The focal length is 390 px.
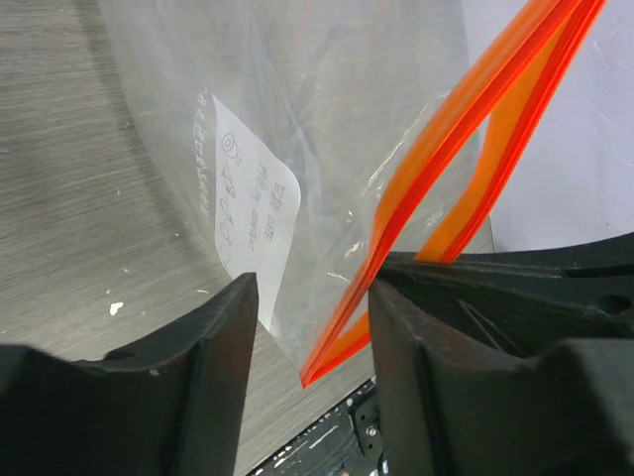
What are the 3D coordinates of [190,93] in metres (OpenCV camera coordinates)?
(-0.098, -0.114, 0.300)

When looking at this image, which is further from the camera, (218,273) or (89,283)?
(218,273)

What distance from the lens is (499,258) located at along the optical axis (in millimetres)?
144

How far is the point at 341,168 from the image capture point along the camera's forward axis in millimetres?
400

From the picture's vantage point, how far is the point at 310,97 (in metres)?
0.37

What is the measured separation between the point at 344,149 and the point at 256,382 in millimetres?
243

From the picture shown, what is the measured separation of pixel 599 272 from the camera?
0.13 m

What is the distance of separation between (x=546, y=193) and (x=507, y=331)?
0.52 m

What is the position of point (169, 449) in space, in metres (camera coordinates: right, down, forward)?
(-0.026, 0.037, 0.067)

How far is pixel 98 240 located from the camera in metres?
0.27

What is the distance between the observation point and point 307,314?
38.5cm

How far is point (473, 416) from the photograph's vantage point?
5.5 centimetres

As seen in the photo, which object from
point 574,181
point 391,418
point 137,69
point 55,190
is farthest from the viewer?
point 574,181

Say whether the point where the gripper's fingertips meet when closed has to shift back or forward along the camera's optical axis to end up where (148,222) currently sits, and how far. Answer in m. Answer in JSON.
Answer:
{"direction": "forward", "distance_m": 0.137}

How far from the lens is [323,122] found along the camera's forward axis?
0.38 m

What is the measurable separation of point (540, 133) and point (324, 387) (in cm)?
45.9

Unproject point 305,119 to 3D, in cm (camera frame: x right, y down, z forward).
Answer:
(-1.1, -11.4, 36.9)

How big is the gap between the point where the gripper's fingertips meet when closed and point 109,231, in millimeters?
189

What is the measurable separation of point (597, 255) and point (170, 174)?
270 millimetres

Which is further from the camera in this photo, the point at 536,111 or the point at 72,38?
the point at 72,38

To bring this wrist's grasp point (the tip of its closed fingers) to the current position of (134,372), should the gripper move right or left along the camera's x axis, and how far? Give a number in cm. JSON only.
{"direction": "left", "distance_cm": 2.2}

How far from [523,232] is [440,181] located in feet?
0.70

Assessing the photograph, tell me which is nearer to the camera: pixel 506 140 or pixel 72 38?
pixel 506 140

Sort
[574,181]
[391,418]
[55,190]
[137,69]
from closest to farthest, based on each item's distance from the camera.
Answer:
[391,418], [55,190], [137,69], [574,181]

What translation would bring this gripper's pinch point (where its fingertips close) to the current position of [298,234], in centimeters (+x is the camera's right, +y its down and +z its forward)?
(-1.5, -2.2, 22.2)

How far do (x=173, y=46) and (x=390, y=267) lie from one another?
25.1cm

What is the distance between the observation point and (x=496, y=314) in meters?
0.14
